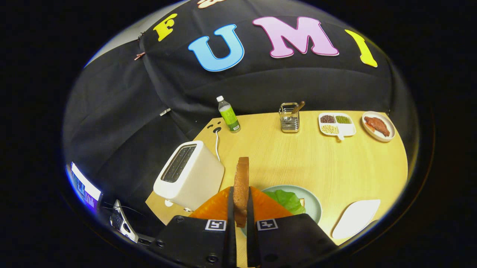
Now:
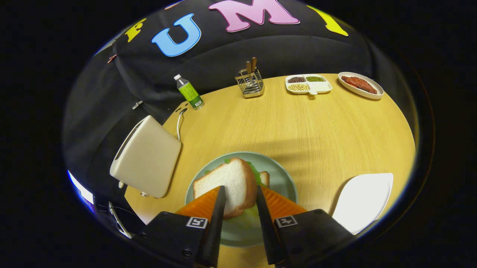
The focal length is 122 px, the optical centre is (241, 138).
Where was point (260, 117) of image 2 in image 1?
[298, 154]
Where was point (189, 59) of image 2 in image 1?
[228, 77]
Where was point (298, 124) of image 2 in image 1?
[327, 164]
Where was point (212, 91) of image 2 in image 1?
[246, 114]
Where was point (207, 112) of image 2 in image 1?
[246, 139]
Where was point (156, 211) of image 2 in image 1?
hidden
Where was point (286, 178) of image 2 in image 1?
[315, 205]
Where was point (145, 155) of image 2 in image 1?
[199, 179]
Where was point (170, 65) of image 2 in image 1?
[207, 79]
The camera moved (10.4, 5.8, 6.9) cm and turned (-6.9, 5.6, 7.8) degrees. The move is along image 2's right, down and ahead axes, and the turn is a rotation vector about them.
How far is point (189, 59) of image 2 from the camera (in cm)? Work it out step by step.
In image 1: (228, 77)
Lens distortion: too large to triangulate
Depth by eye: about 50.7 cm
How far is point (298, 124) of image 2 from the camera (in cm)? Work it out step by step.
In image 1: (327, 164)
Lens distortion: too large to triangulate
Depth by eye: about 26.4 cm
